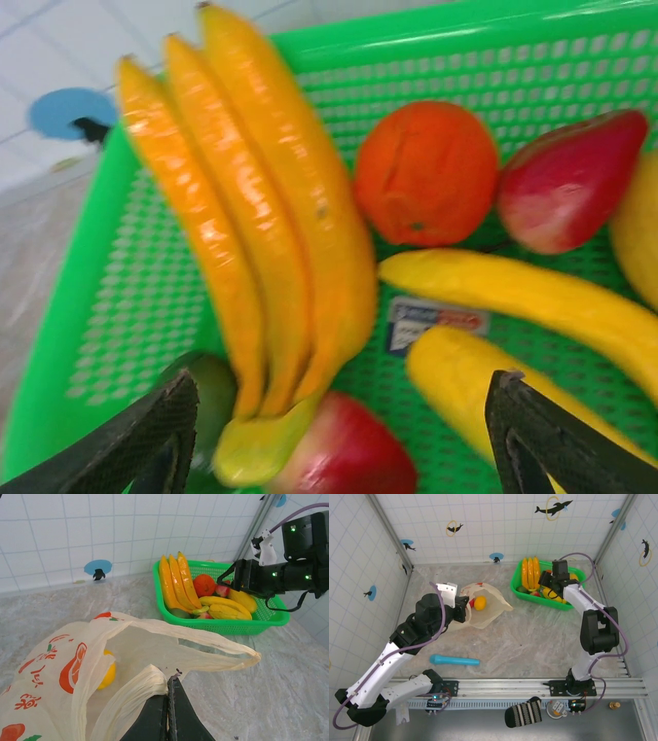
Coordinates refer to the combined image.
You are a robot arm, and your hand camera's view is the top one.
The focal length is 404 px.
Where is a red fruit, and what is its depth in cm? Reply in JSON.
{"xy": [571, 180], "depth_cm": 17.4}
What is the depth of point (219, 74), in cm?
19.7
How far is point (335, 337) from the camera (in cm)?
20.6
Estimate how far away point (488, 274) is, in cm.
19.2
